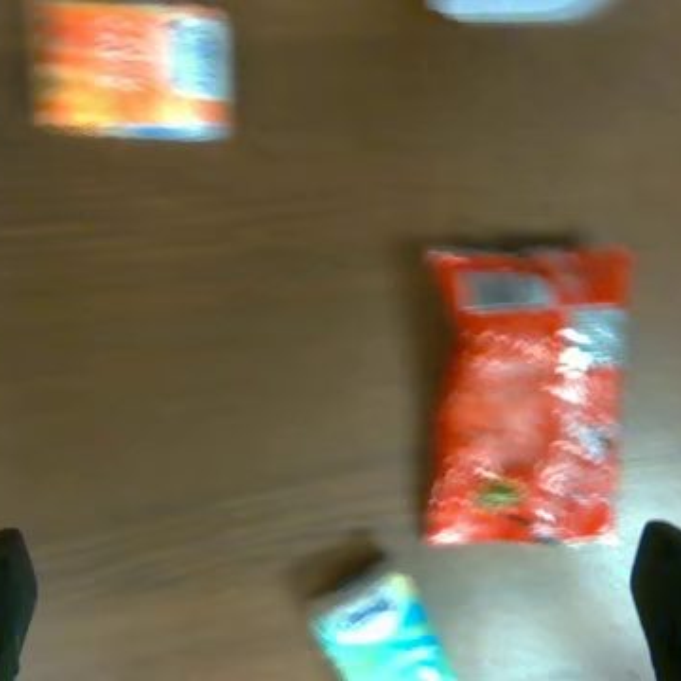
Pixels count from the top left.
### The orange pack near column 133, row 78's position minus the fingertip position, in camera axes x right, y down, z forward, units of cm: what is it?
[-9.0, -15.1, 17.6]

